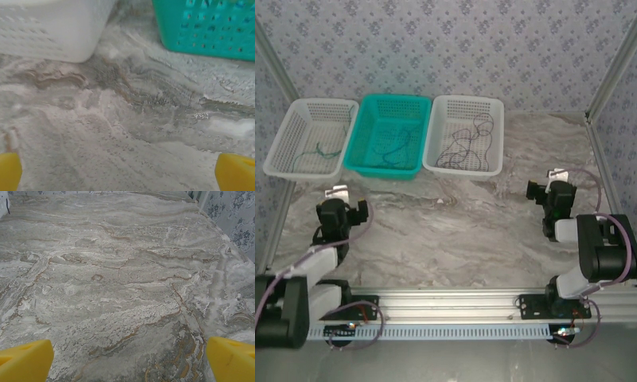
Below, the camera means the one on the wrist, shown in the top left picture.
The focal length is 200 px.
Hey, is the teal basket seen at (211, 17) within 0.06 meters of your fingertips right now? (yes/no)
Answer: no
